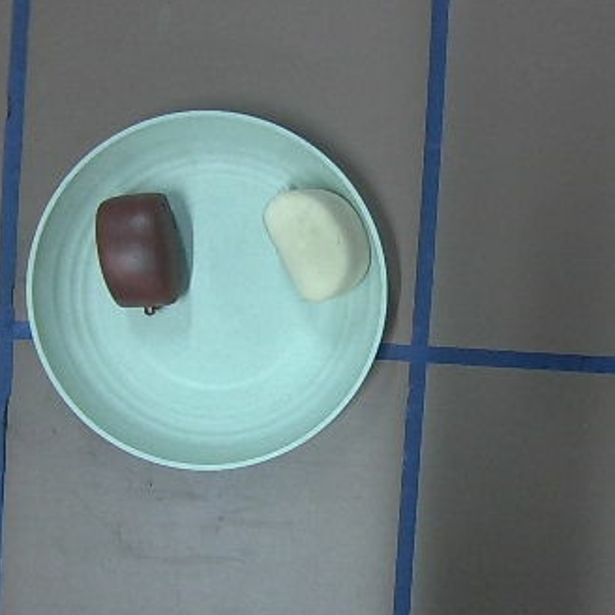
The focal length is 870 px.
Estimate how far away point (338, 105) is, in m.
0.51
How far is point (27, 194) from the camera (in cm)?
50.8
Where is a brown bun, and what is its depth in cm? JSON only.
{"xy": [143, 248], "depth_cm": 46.6}
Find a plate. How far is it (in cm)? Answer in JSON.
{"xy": [207, 396], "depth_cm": 50.8}
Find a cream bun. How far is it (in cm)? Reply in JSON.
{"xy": [317, 244], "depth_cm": 46.7}
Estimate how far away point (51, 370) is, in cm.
48.5
